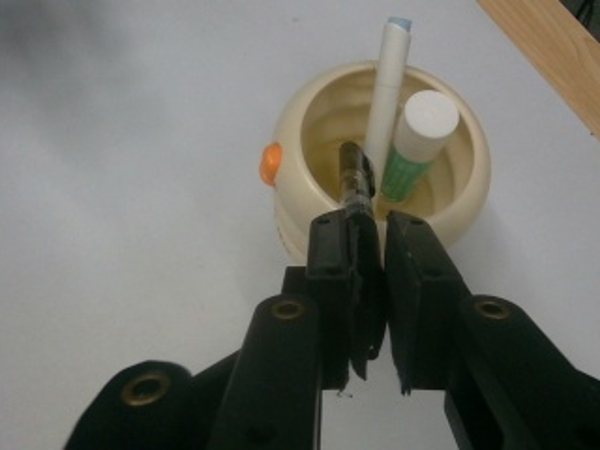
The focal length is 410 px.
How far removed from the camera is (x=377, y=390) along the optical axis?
0.770 ft

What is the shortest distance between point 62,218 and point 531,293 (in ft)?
0.997

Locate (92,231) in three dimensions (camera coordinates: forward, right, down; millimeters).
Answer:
(263, -129, 4)

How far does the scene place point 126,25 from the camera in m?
0.319

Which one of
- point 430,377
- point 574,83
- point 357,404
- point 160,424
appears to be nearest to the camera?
point 160,424

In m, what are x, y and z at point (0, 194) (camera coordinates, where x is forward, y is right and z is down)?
(0.271, -0.190, -0.020)

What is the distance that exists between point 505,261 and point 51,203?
29.7cm

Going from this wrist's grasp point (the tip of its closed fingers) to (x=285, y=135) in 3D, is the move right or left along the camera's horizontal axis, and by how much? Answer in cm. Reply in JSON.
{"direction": "left", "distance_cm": 2.2}

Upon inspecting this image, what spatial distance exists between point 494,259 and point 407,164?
0.357ft

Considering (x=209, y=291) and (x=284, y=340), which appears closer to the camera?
(x=284, y=340)

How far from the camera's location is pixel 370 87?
0.206 metres

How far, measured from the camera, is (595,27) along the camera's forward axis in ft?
3.802

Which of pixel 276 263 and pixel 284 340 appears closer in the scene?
pixel 284 340

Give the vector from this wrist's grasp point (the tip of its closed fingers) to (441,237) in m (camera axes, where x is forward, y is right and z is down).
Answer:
(0.057, 0.044, -0.001)

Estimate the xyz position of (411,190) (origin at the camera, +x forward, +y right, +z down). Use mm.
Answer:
(234, 65, -20)

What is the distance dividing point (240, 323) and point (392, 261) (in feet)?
0.560

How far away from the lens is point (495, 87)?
1.011 ft

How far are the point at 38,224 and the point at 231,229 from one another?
0.393 feet

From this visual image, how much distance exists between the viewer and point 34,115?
11.45 inches

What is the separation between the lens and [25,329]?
243 millimetres

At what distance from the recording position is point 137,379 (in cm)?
5.9

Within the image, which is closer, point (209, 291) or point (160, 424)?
point (160, 424)

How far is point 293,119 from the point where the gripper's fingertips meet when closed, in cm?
9.0

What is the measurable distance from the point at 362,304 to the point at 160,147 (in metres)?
0.234

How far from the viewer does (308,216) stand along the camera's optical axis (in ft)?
0.566

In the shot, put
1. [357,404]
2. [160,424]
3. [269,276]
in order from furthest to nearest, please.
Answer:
[269,276], [357,404], [160,424]

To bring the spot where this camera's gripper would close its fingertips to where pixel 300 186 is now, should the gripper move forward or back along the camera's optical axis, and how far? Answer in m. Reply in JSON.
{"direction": "forward", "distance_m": 0.060}
